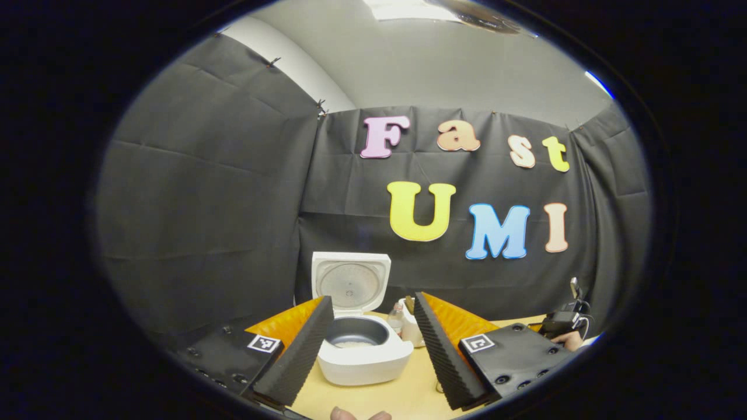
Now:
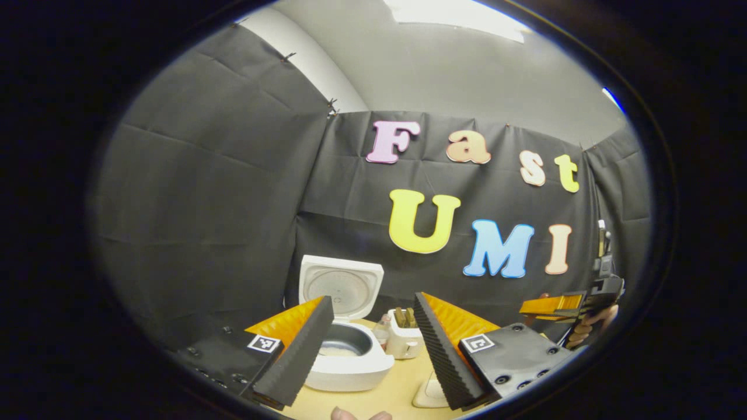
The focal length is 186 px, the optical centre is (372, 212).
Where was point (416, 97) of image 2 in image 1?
[402, 91]
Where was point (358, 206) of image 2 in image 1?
[357, 201]
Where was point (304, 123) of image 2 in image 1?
[296, 125]
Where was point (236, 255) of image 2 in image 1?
[244, 260]
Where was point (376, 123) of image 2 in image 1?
[366, 120]
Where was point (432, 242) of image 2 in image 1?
[433, 229]
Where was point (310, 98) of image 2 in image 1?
[299, 101]
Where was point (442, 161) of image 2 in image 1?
[434, 152]
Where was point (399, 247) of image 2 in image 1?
[401, 237]
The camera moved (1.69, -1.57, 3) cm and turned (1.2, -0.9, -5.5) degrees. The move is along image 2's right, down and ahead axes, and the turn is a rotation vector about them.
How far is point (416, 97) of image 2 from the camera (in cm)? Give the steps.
In image 1: (402, 91)
Lens distortion: too large to triangulate
Depth ≈ 237.9 cm
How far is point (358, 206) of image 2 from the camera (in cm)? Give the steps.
In image 1: (357, 201)
Lens distortion: small
With the camera's turn undone = (357, 201) rotated by (-1.2, 0.9, 5.5) degrees = (361, 204)
Shift in x = 361 - 358 = 3 px, too small to triangulate
Depth ≈ 102.4 cm
